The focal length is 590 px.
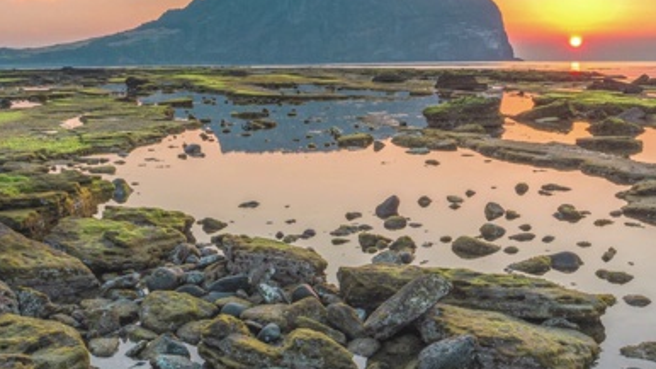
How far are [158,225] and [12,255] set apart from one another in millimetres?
6417

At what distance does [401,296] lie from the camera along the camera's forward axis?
1562 cm

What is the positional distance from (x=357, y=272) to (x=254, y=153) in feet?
98.5

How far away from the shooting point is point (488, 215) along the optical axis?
2729 centimetres

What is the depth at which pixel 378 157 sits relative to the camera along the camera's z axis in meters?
44.2

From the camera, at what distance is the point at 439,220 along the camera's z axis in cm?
2703

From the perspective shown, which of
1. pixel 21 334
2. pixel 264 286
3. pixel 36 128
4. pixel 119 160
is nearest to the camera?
pixel 21 334

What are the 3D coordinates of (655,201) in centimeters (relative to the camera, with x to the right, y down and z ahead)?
(1622, 90, 2754)

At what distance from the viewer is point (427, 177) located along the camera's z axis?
120 ft

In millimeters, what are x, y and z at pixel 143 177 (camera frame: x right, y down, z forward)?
(-11257, -490, 38148)

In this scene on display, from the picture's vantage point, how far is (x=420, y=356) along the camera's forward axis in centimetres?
1378

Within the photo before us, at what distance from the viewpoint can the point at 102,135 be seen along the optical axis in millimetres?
54622

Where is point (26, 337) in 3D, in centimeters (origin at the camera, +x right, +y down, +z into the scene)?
(-676, 343, 1459)

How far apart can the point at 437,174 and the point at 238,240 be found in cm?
1961

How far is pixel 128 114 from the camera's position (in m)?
72.5

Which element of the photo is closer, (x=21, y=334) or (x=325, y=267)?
(x=21, y=334)

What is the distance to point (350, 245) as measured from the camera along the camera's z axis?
2364 centimetres

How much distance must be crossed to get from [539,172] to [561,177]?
6.28 ft

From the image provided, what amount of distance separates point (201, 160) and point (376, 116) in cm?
3500

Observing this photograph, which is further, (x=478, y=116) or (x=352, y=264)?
(x=478, y=116)

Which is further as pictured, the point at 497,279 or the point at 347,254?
the point at 347,254

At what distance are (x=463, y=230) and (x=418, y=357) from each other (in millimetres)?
12169

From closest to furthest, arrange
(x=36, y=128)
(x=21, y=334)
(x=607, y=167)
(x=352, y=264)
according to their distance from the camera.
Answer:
(x=21, y=334) < (x=352, y=264) < (x=607, y=167) < (x=36, y=128)
